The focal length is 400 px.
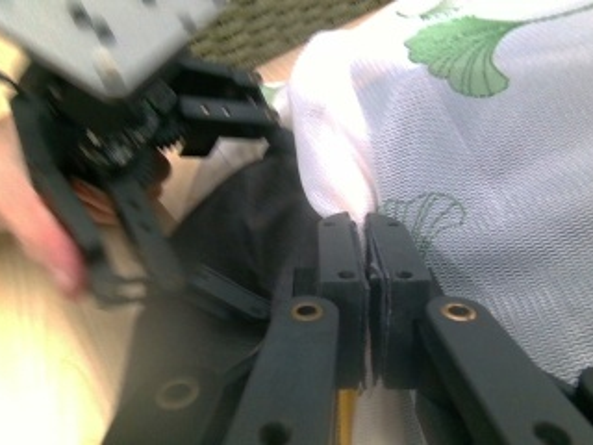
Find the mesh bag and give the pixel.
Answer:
[558,186]

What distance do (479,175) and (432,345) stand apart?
0.07 metres

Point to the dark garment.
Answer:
(236,230)

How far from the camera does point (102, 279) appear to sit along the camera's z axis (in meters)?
0.14

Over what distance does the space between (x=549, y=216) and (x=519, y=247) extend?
11mm

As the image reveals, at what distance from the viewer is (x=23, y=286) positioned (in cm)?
23.3

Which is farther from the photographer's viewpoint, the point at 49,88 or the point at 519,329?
the point at 49,88

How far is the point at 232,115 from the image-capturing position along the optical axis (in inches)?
7.73

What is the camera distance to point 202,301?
16.1 centimetres

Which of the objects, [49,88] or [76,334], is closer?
[49,88]

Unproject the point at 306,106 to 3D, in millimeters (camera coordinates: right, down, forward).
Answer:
(4, -47, 163)

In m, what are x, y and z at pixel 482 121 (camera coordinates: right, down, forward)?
(0.063, -0.034, 0.131)

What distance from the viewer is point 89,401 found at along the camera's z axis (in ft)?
0.62

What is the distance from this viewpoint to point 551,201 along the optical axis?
0.10 meters

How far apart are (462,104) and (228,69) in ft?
0.40

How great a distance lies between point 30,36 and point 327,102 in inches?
3.84

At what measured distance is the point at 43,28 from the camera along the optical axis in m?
0.11

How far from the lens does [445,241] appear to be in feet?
0.36
